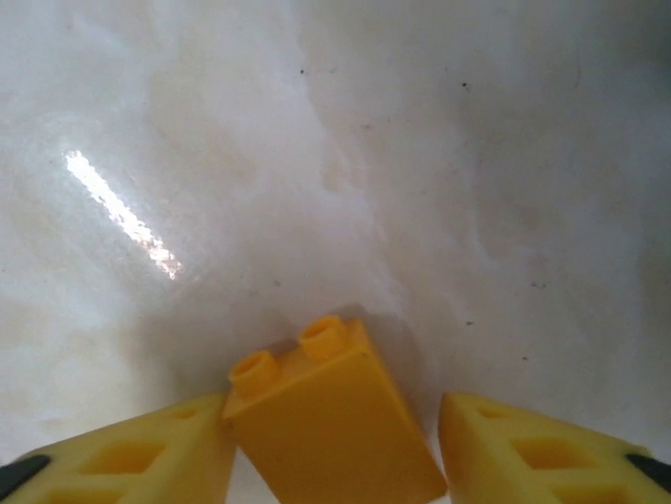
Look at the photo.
How far is the yellow brick at column 330, row 420 from me, looking through this camera?
Options: 0.037 meters | 0.077 meters

0.077 meters

How far is pixel column 545, row 277 from me, looking through this camera?
Options: 0.137 meters | 0.208 meters | 0.315 meters | 0.091 meters

0.091 meters

How far is pixel column 337, row 359 from me, looking through this camera?
Options: 0.042 meters | 0.075 meters

0.075 meters

How far is pixel column 397, row 143 from me, looking through this camera?
Options: 0.161 meters | 0.082 meters

0.082 meters

How far is pixel column 147, row 312 from me, looking through this camera?
Options: 0.057 meters | 0.037 meters | 0.024 meters | 0.087 meters

0.087 meters

